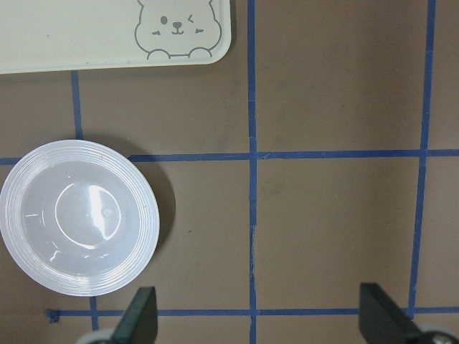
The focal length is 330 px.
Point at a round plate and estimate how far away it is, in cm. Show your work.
Location: (80, 216)
Opposite edges: (79, 140), (79, 295)
Size in the image = 295 - 140 = 155 px
Real size ≈ 22.2 cm
Depth = focal length × real size / size in the image = 330 × 22.2 / 155 = 47.3 cm
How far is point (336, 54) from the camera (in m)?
0.448
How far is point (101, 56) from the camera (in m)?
0.455
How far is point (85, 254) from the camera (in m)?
0.491
